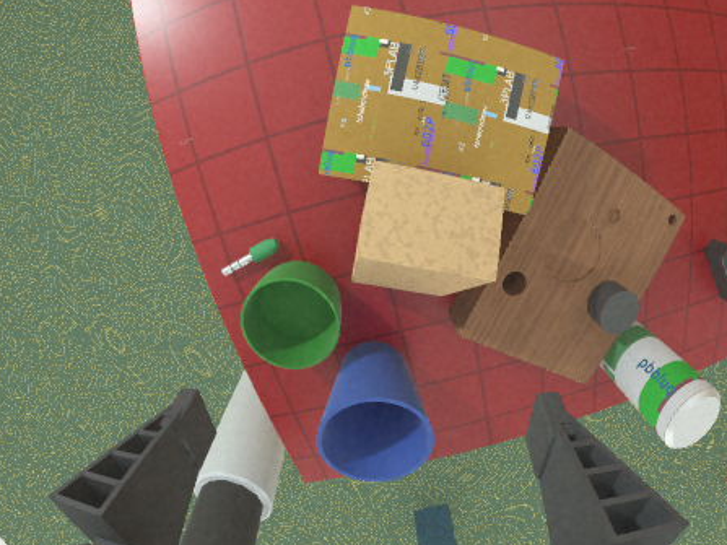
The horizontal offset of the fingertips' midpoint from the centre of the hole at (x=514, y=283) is 102 millimetres.
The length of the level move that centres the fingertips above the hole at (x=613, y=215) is 175 millimetres.
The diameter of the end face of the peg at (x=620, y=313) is 34 millimetres.
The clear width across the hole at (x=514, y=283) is 18 millimetres.
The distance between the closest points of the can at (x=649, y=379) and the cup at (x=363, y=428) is 156 millimetres.
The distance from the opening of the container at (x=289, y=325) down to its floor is 42 millimetres.
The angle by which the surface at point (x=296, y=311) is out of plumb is 90 deg.
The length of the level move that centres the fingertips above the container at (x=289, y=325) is 71 millimetres.
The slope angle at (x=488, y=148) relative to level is 0 deg.
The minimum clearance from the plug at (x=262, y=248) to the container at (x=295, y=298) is 9 millimetres.
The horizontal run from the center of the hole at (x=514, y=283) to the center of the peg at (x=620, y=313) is 80 millimetres.
